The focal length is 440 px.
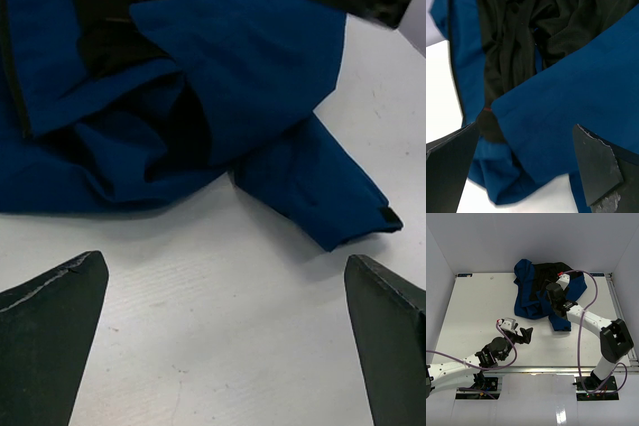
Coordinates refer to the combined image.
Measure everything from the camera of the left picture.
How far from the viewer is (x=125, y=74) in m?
0.345

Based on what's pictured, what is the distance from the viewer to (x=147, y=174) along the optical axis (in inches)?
13.84

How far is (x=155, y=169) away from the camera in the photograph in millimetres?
369

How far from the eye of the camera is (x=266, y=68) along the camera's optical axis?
16.07 inches

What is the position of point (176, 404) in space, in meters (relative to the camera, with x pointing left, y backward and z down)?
(0.024, -0.300, 0.130)

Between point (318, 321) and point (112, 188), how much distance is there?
7.78 inches

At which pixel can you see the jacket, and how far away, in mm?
(169, 64), 344 mm

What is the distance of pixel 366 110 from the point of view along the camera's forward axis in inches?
21.82

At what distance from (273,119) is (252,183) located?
0.062 meters

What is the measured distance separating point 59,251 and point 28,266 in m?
0.025

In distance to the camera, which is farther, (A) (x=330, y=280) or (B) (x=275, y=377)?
(A) (x=330, y=280)

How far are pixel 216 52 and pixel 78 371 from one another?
1.031 ft

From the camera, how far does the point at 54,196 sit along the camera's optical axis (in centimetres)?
34.7

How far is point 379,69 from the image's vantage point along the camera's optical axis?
2.046ft

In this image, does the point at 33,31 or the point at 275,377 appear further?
the point at 33,31

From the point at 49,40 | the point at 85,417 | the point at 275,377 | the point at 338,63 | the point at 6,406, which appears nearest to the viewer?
the point at 6,406

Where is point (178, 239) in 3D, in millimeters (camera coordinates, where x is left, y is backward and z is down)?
(29, -378, 22)

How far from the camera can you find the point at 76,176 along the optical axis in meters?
0.342
